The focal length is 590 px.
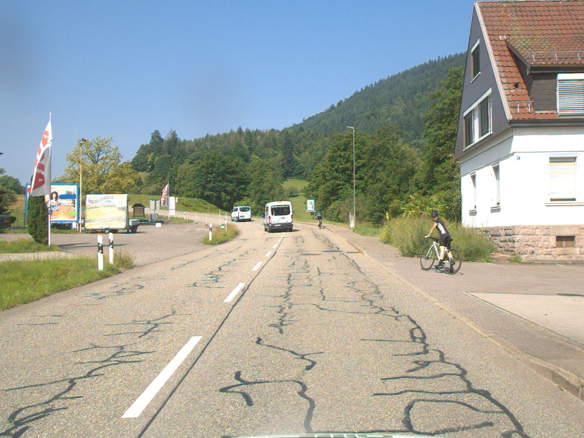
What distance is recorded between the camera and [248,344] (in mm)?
7092

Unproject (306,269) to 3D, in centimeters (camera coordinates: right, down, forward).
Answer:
(39, 129, 1591)

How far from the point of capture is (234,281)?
43.4 feet

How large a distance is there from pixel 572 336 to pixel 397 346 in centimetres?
227

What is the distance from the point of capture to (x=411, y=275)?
14.3 meters

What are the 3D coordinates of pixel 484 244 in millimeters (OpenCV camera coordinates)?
(6945, 871, 21057)

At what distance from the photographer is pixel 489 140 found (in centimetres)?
2448

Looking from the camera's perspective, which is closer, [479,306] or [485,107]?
[479,306]

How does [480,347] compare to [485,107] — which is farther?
[485,107]

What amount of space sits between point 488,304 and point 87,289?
8171 millimetres

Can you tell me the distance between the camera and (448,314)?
29.5ft

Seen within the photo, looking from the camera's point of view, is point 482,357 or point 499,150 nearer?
point 482,357

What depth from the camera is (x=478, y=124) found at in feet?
84.5

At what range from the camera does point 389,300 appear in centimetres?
1051

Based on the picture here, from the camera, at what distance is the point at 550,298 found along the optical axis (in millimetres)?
10901

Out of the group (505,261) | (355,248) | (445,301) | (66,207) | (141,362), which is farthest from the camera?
(66,207)

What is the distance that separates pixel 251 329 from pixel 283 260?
35.1ft

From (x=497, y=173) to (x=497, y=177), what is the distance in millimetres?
168

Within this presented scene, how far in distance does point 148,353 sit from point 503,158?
19.2 metres

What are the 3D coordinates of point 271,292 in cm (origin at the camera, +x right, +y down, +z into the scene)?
(-40, 135, 1146)

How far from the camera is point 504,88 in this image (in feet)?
71.9

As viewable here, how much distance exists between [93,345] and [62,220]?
144 feet

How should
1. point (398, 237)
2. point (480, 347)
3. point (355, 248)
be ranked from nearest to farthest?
point (480, 347), point (355, 248), point (398, 237)
